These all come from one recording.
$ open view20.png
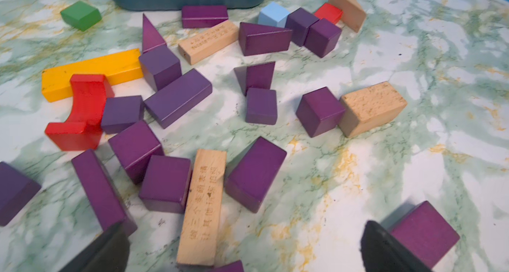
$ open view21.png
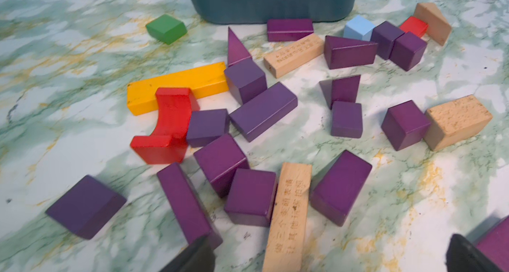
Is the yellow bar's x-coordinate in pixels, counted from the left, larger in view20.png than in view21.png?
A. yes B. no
B. no
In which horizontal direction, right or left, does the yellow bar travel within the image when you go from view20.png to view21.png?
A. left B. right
B. right
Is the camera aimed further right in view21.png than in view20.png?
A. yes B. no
B. no
